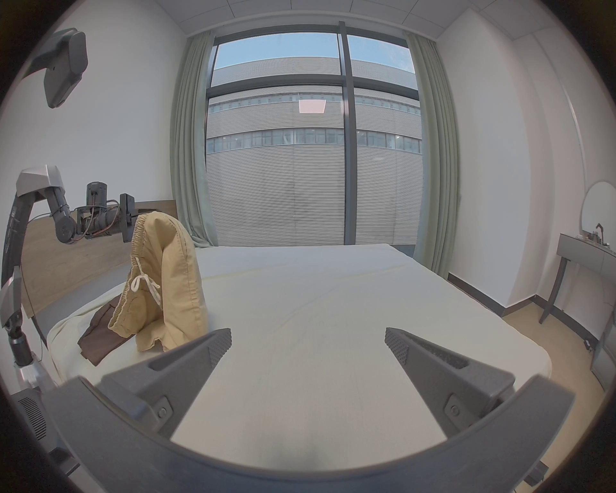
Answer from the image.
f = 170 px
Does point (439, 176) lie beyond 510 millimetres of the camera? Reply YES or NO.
YES
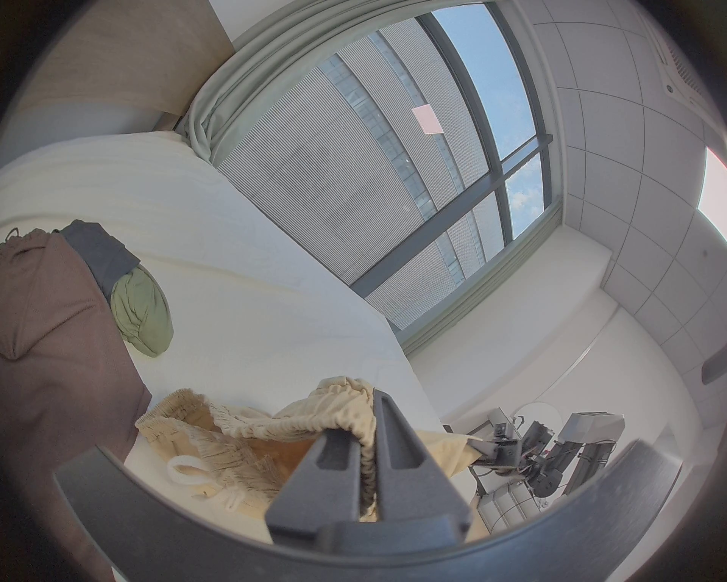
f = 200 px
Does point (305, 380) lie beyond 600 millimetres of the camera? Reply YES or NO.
NO
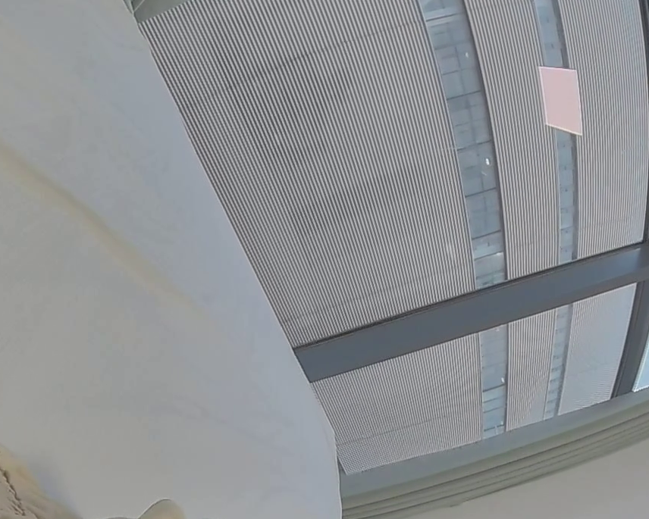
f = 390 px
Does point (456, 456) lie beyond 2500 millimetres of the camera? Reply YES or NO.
NO
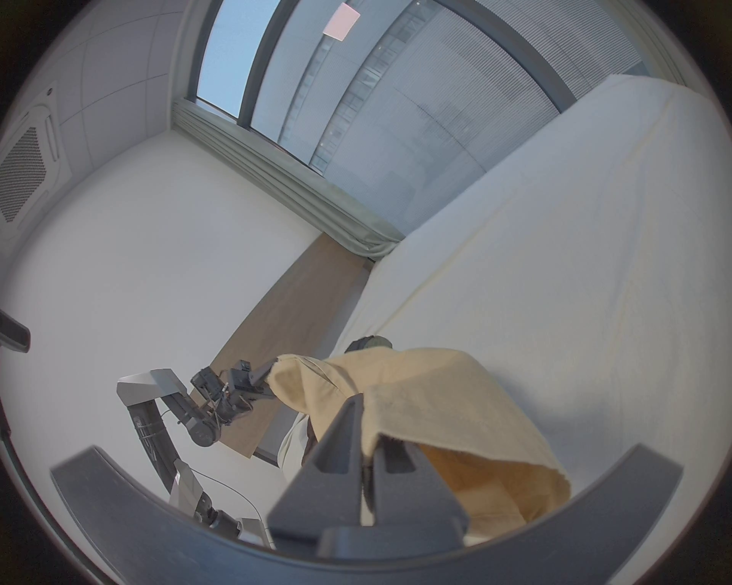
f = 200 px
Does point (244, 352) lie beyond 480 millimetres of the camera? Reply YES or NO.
YES
